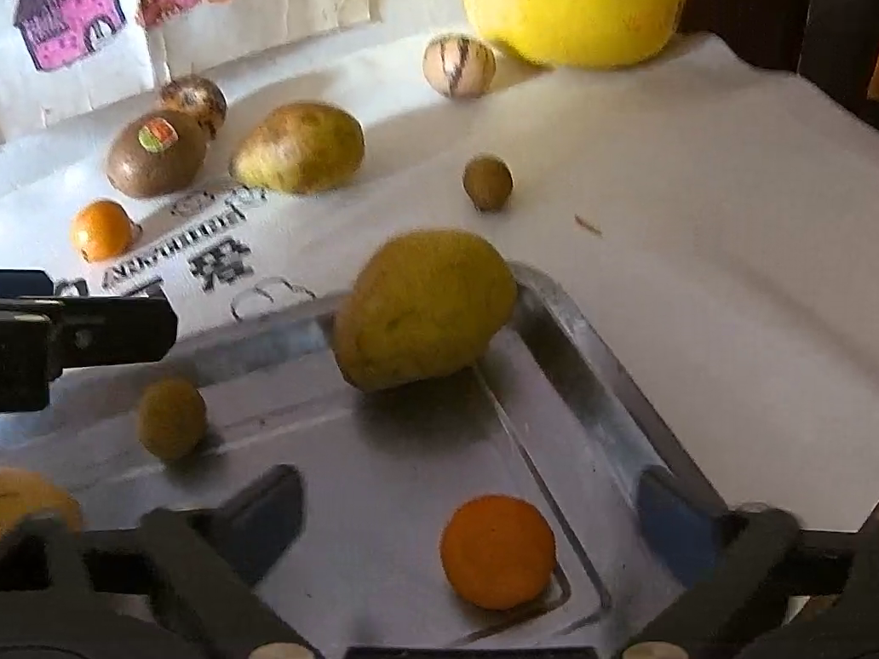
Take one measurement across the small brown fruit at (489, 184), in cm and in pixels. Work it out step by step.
True span ≈ 3.0 cm
Opposite edges: (473, 158), (503, 206)
Apparent span = √((503 - 473)² + (206 - 158)²) = 57 px
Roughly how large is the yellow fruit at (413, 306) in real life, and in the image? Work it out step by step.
True span ≈ 6.8 cm
Opposite edges: (334, 324), (516, 285)
Apparent span = √((516 - 334)² + (324 - 285)²) = 186 px
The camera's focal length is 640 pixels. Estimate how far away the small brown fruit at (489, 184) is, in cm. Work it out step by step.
Depth = focal length · true span / apparent span = 640 · 3.0 / 57 = 33.7 cm
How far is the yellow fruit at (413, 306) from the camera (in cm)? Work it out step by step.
Depth = focal length · true span / apparent span = 640 · 6.8 / 186 = 23.4 cm
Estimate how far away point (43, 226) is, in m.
0.344
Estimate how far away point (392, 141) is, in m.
0.385
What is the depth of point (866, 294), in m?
0.274
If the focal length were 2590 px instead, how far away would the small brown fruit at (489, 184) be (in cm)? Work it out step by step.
Depth = focal length · true span / apparent span = 2590 · 3.0 / 57 = 136.3 cm
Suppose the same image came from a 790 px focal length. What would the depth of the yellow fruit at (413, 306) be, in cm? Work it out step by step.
Depth = focal length · true span / apparent span = 790 · 6.8 / 186 = 28.9 cm
